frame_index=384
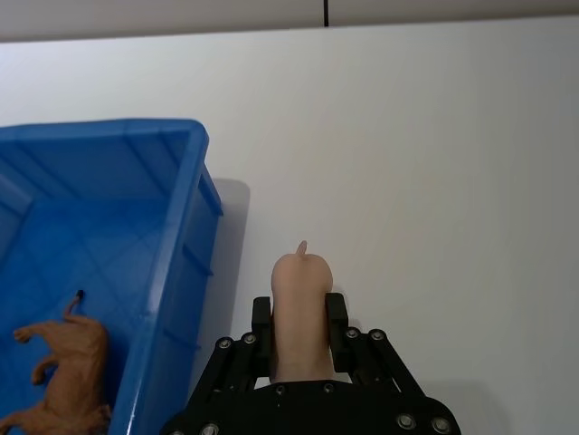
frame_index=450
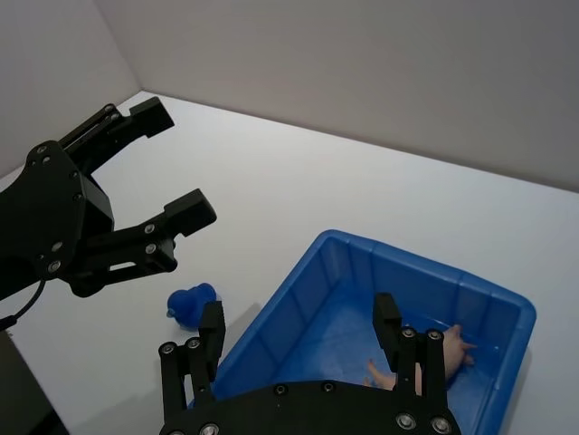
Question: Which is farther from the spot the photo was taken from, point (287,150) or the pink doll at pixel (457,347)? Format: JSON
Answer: {"estimate": "point (287,150)"}

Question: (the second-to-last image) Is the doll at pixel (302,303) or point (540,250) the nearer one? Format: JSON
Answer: {"estimate": "doll at pixel (302,303)"}

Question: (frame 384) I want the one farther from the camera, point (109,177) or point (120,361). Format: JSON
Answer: {"estimate": "point (109,177)"}

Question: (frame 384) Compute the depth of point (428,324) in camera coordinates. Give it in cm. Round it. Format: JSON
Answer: {"estimate_cm": 21}

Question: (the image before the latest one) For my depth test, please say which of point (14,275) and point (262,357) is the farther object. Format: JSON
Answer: {"estimate": "point (14,275)"}

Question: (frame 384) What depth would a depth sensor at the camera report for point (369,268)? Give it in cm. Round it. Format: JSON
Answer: {"estimate_cm": 23}

